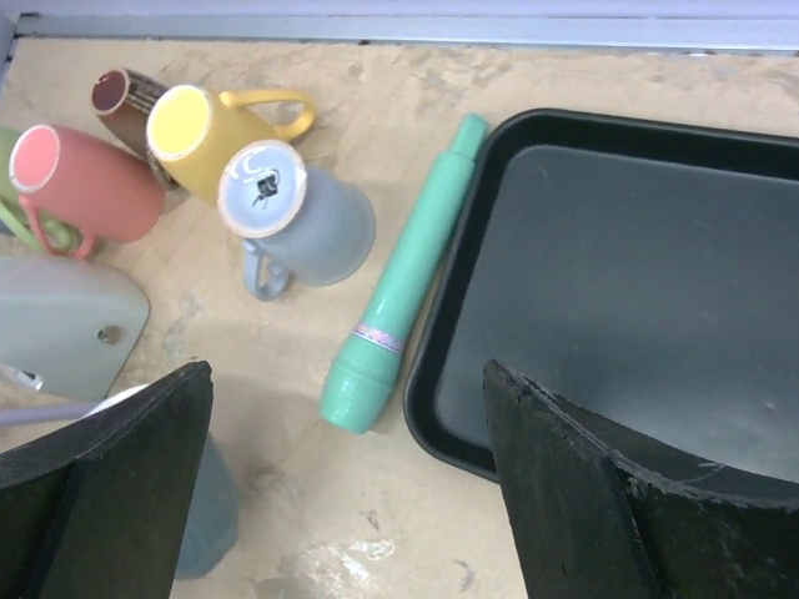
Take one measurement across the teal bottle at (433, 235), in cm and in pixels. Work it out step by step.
Physical span: about 22.9 cm
Edges: (337, 426), (488, 128)
Apparent span = sqrt((488 - 337)^2 + (426 - 128)^2) = 334 px
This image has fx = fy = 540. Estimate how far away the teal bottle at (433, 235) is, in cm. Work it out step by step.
Depth = focal length * physical span / apparent span = 540 * 22.9 / 334 = 37.0 cm
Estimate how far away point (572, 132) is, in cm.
36.0
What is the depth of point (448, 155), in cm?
37.0
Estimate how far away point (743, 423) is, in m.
0.305
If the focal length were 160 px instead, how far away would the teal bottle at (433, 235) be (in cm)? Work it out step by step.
Depth = focal length * physical span / apparent span = 160 * 22.9 / 334 = 11.0 cm
